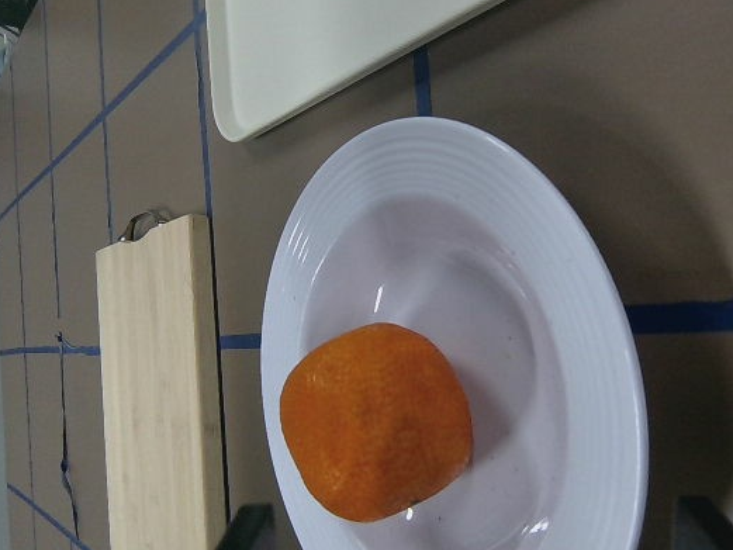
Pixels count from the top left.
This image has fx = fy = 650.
> How far off is the white round plate seen at (426,229) from the fingertips in each gripper direction? Answer in centimeters.
1.1 centimetres to the left, 6.9 centimetres up and 11.2 centimetres forward to reach the white round plate seen at (426,229).
> hand lined up w/ the orange seen at (377,426) to within 4 centimetres? True or false?
True
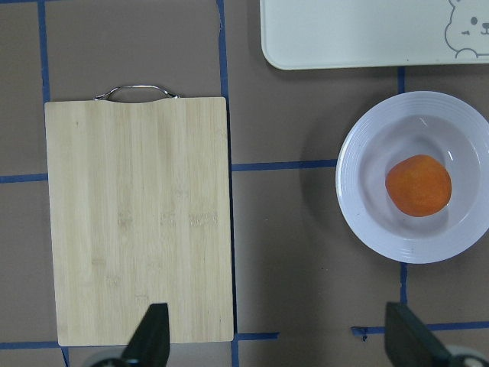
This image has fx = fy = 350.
> How far off is the white round plate seen at (433,124) from the fingertips in each gripper direction? Answer in centimeters.
23.3 centimetres to the right, 10.4 centimetres up and 31.5 centimetres forward to reach the white round plate seen at (433,124).
